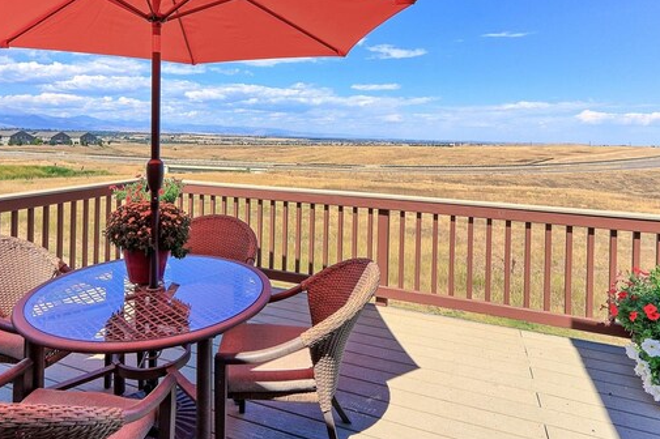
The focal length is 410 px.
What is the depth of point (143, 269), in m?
1.842
